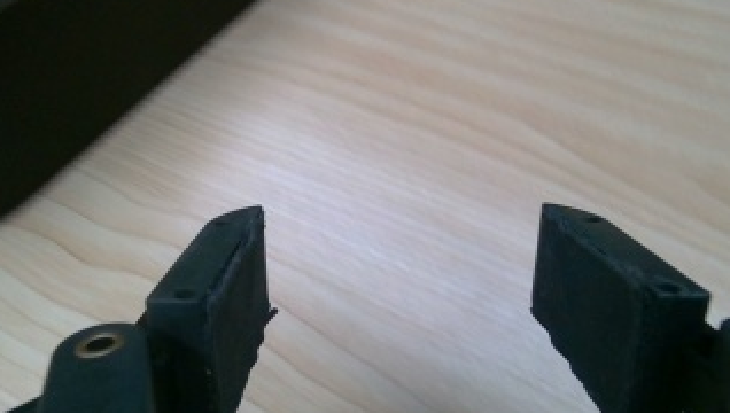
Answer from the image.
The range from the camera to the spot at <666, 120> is 192 millimetres.
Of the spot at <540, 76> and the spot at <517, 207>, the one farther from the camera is the spot at <540, 76>.
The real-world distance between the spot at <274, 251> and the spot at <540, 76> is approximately 131 millimetres.
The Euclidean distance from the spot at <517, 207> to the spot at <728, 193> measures 73 millimetres.
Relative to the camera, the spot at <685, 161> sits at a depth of 181 millimetres.
